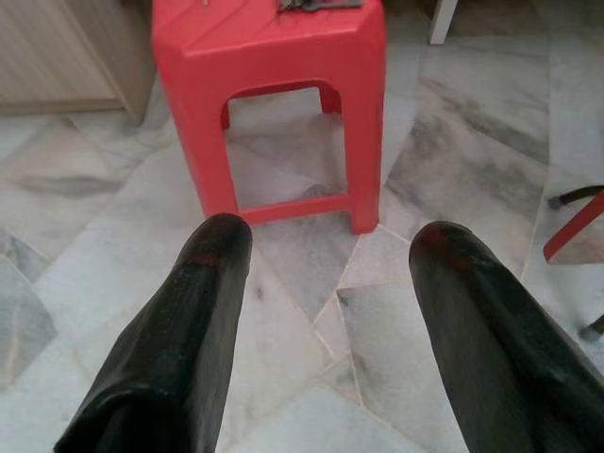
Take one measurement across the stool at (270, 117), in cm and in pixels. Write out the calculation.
Actual span: about 27.5 cm
Opposite edges: (174, 117), (382, 117)
Apparent span = 382 - 174 = 208 px
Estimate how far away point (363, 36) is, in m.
0.423
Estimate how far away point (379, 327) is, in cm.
71.1
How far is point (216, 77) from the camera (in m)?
0.428
